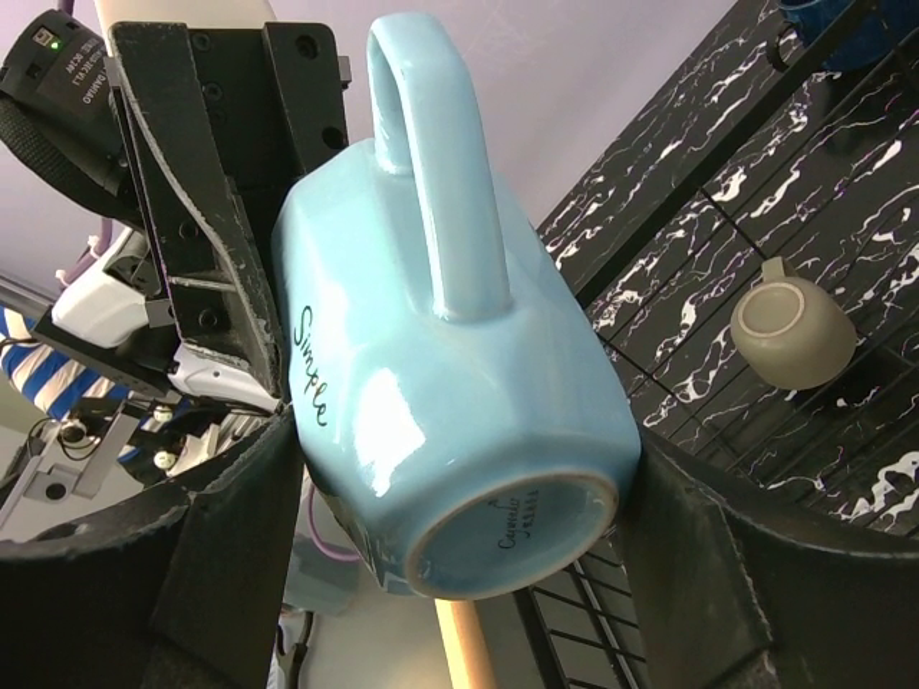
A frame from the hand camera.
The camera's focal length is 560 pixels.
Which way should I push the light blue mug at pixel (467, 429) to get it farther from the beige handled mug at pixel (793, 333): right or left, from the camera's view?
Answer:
Left.
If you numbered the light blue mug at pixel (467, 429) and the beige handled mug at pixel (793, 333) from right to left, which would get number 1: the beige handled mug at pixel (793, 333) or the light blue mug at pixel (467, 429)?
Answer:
The beige handled mug.
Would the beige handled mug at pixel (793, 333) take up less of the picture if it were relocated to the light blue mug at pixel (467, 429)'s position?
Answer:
No.
